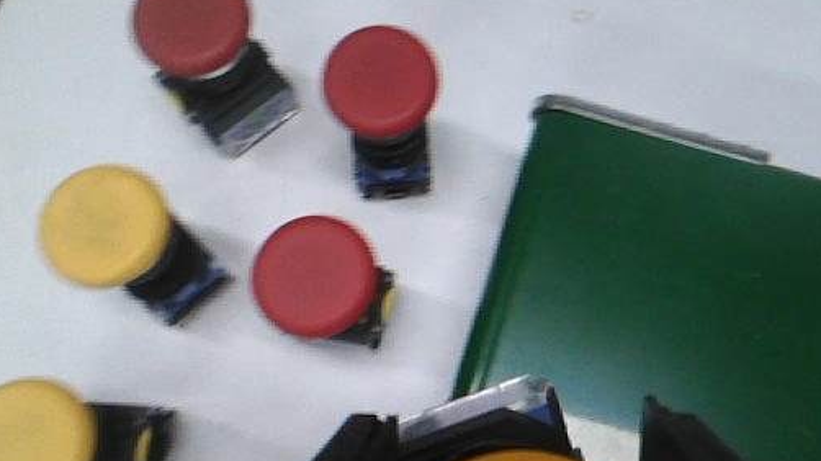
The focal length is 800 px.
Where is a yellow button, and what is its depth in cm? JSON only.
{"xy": [107, 226], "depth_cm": 24.6}
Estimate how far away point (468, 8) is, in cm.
35.1
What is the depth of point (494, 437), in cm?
14.0
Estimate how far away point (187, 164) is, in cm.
33.0
